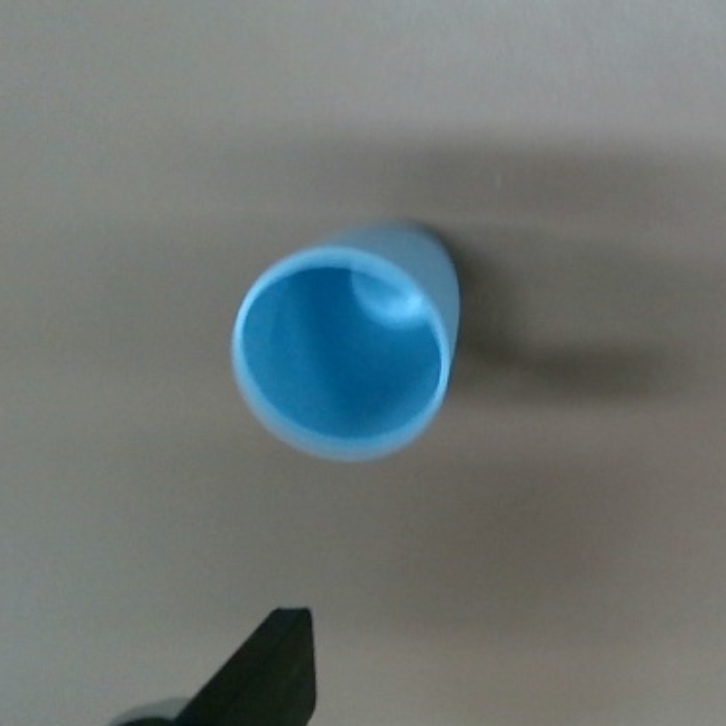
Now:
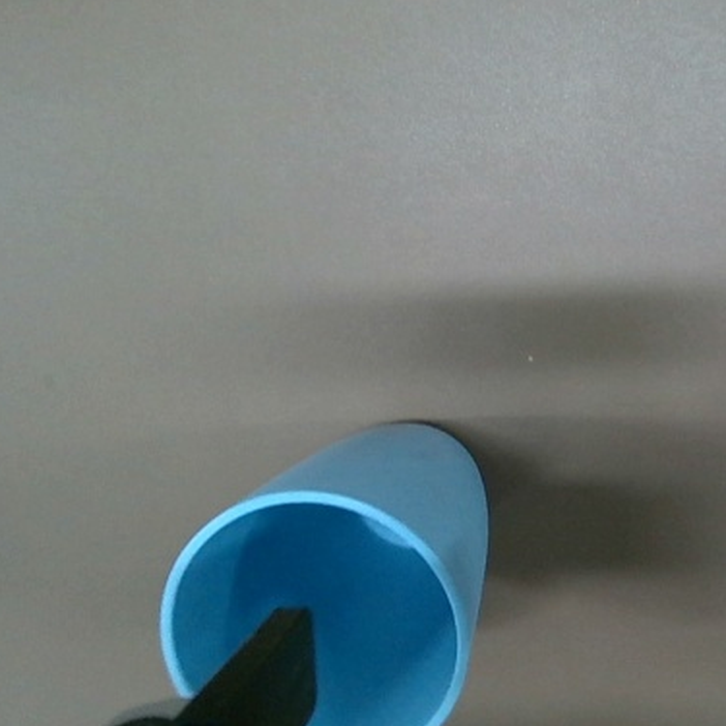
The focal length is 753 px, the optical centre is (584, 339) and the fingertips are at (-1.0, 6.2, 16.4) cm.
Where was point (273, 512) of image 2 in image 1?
[313, 273]
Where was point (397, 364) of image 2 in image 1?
[391, 177]
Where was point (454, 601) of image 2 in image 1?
[443, 346]
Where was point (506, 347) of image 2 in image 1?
[479, 173]
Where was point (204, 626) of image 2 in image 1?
[259, 345]
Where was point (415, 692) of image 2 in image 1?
[409, 398]
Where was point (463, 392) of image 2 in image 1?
[443, 204]
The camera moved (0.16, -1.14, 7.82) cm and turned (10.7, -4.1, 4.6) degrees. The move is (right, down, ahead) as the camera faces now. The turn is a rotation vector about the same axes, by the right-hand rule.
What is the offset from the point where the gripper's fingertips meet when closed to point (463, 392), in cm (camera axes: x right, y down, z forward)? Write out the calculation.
Match in image 1: (443, 204)
Lens distortion: small
With the camera's turn undone = (443, 204) rotated by (-10.7, 4.1, -4.6) degrees = (495, 356)
Disparity in y = 356 - 392 = -36 px
Pixels from centre = 356 - 339 = 17 px
Depth = (focal length × move down - pixels from centre × move ahead) / disparity = (753 × (-1.14) - 17 × 7.82) / (-36) = (-858.42 - 132.94) / (-36) = -991.36 / (-36) = 27.5 cm
Right of the camera = (x - centre x) × depth / focal length = (463 - 584) × 27.5 / 753 = -4.4 cm
Down from the camera = (y - centre y) × depth / focal length = (392 - 339) × 27.5 / 753 = 1.9 cm
From the fingertips = (right, down, depth) - fingertips = (-4.4, 1.9, 27.5) - (-1.0, 6.2, 16.4) = (-3.4, -4.3, 11.1) cm
Between the fingers? no
